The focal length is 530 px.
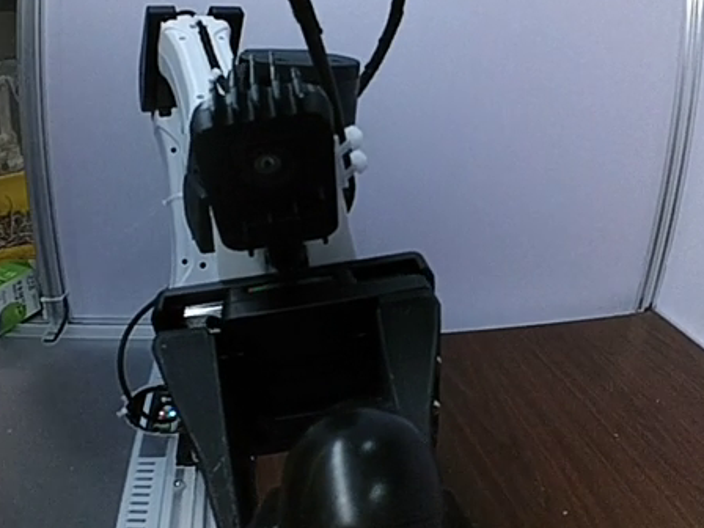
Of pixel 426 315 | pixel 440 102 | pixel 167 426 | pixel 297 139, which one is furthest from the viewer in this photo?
pixel 440 102

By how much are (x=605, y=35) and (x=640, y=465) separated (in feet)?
2.051

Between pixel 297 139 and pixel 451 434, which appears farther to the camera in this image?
pixel 451 434

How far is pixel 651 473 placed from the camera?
494 millimetres

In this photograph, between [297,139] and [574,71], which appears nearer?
[297,139]

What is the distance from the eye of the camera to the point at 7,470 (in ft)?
1.456

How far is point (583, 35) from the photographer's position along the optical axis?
28.06 inches

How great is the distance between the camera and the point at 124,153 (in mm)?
658

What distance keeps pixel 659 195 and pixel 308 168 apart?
0.912m

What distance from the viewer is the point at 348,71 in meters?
0.218

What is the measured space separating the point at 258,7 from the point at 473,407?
0.567 metres

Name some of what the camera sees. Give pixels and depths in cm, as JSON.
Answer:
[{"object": "case", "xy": [360, 486], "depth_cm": 6.2}]

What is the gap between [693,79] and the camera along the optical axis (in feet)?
2.485

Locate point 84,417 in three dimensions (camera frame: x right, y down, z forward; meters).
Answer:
(-0.306, 0.180, 0.545)

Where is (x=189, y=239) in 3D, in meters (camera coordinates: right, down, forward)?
(-0.155, -0.022, 0.493)

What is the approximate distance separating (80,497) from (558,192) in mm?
773

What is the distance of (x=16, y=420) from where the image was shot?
0.517 m

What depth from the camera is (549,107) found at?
0.747 meters
